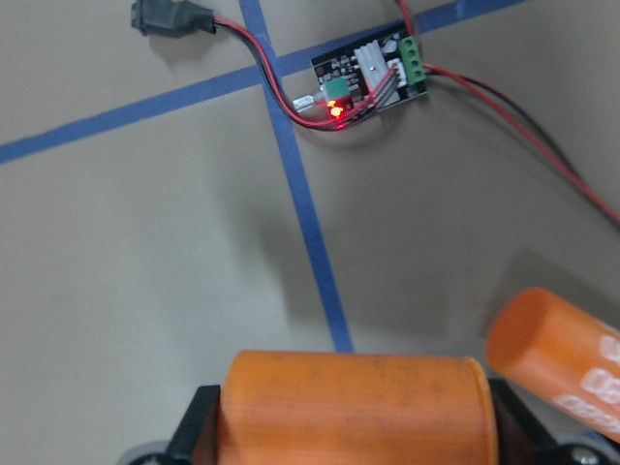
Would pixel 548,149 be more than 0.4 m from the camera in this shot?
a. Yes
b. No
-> b
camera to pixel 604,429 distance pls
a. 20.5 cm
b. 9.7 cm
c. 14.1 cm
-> a
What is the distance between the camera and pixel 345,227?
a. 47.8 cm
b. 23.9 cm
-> b
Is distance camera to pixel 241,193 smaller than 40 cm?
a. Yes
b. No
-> a
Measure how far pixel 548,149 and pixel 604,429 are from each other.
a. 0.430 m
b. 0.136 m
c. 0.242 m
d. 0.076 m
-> b
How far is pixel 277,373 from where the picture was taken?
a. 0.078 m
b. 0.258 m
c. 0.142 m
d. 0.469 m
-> c
